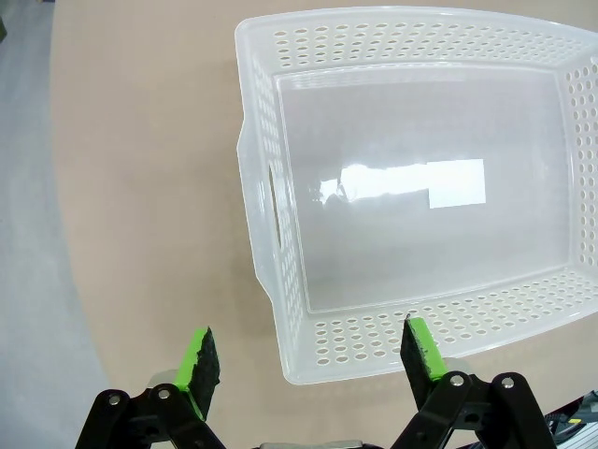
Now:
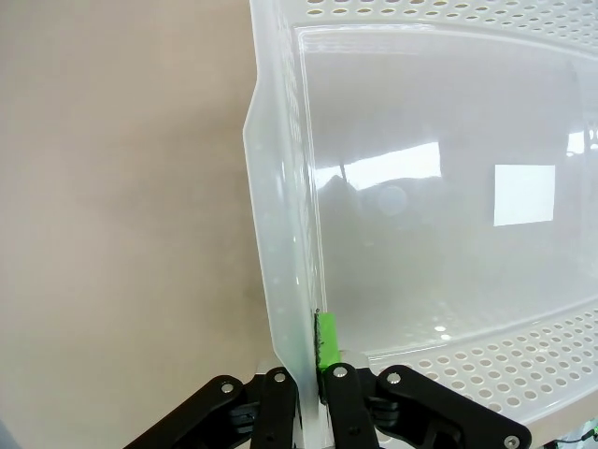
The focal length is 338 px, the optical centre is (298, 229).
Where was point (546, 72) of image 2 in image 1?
out of view
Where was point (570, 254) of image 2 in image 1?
out of view
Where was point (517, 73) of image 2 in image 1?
out of view
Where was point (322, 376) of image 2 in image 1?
on the gripper
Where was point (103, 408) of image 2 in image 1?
hidden
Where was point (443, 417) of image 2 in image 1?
on the gripper
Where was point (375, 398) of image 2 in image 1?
on the gripper
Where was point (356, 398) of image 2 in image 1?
on the gripper
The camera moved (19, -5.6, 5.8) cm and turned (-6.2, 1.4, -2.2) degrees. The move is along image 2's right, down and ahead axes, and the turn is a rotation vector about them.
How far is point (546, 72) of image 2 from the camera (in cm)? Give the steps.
In image 1: out of view, so can't triangulate
Depth ≈ 15.3 cm
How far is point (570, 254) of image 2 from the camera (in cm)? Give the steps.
In image 1: out of view, so can't triangulate
Depth ≈ 18.5 cm
